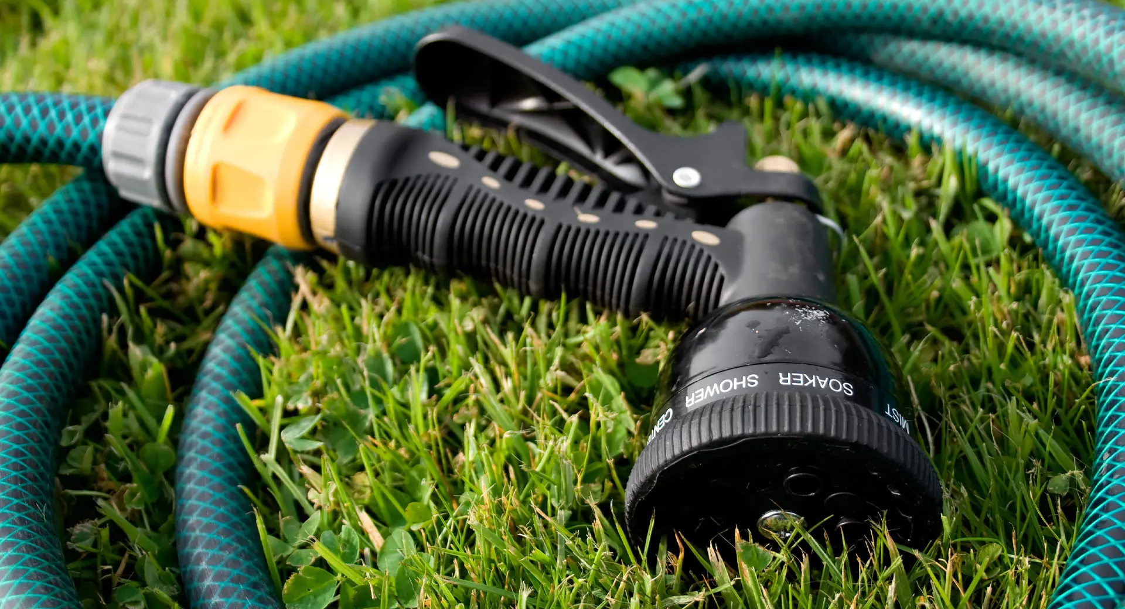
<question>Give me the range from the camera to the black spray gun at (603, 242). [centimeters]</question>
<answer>31.9cm.</answer>
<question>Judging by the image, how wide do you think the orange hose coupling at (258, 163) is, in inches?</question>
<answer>1.2in.</answer>
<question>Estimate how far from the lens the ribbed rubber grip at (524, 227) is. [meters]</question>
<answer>0.322m.</answer>
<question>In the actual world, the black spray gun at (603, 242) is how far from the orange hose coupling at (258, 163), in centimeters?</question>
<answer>7.8cm.</answer>
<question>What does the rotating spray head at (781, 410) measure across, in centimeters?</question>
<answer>4.7cm.</answer>
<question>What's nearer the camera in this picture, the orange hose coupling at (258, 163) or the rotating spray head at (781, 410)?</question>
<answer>The rotating spray head.</answer>
